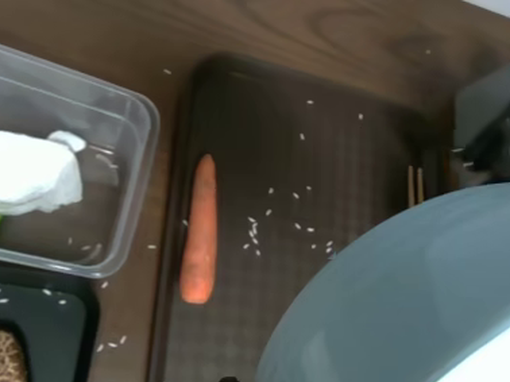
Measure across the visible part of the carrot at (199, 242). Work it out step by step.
True size: about 13.8 cm
Endpoints: (195, 304), (207, 155)
Size in the image = sqrt((207 - 195)^2 + (304 - 155)^2) = 149 px
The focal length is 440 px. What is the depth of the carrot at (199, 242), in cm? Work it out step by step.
Distance from the camera = focal length * true size / size in the image = 440 * 13.8 / 149 = 40.8 cm
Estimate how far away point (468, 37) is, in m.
0.581
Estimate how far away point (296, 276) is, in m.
0.426
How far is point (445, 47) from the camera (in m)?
0.562
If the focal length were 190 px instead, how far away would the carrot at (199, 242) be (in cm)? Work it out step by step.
Distance from the camera = focal length * true size / size in the image = 190 * 13.8 / 149 = 17.6 cm
